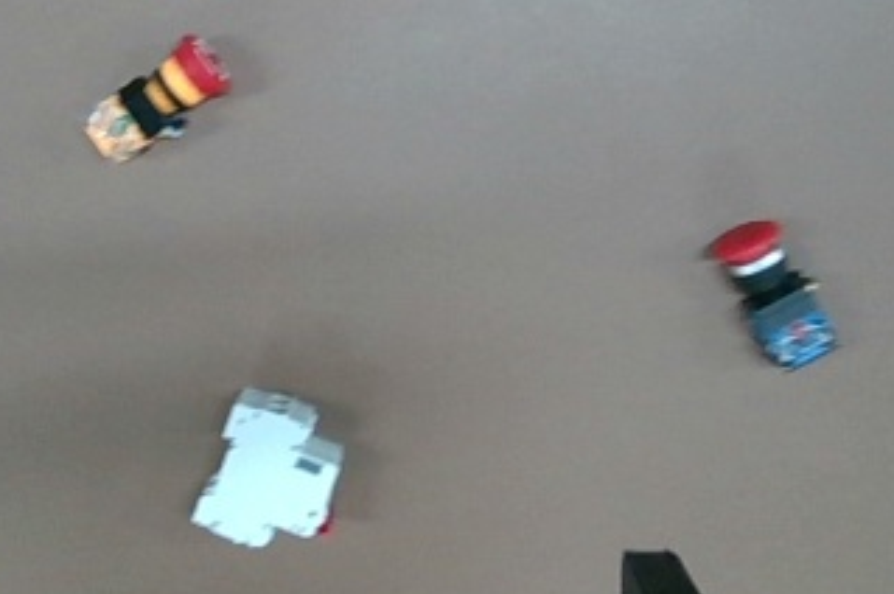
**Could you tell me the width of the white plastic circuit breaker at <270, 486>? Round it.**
6 cm

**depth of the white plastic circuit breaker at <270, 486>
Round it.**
60 cm

